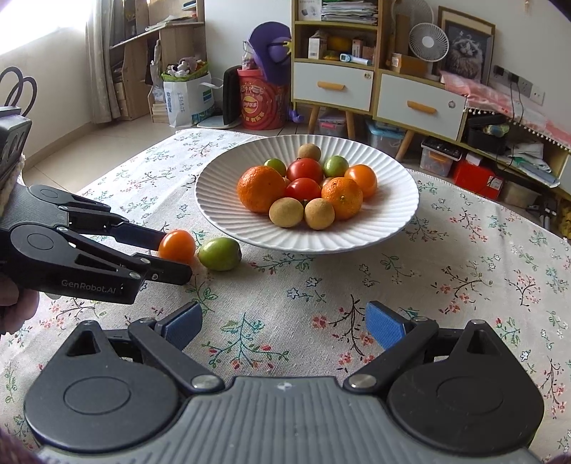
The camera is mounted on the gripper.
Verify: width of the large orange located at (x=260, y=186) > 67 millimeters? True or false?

False.

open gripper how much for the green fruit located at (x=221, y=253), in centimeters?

3.5 centimeters.

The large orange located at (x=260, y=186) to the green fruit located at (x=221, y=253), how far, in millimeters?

63 millimeters.

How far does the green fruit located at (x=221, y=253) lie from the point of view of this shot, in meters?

0.196 meters.

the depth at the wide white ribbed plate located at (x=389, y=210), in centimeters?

21.2 centimeters.

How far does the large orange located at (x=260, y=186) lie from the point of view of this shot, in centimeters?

21.2 centimeters.

